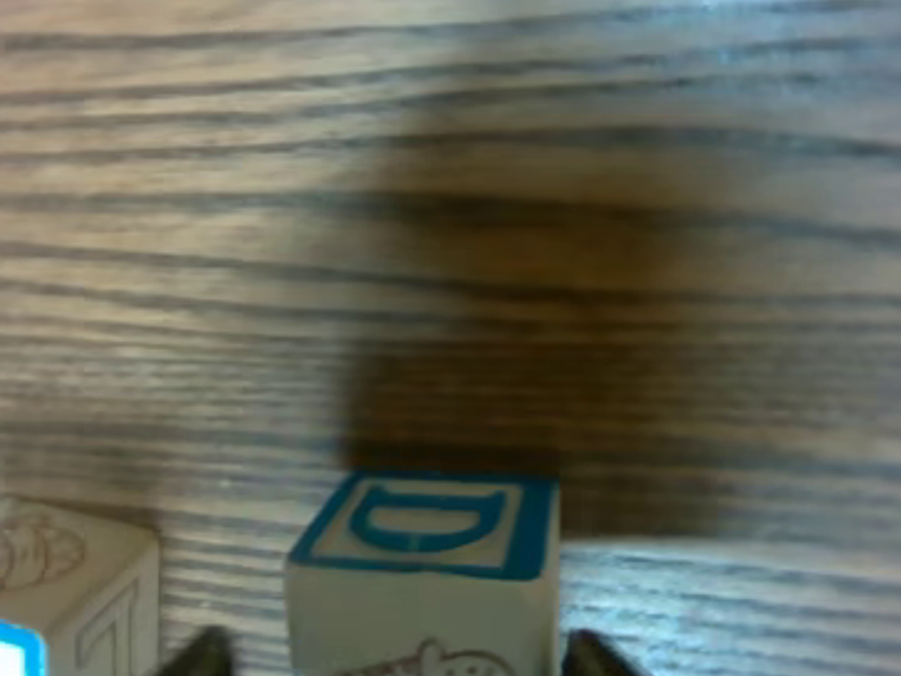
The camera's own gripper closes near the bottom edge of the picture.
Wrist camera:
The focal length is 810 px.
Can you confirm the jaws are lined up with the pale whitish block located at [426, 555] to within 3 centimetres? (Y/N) Y
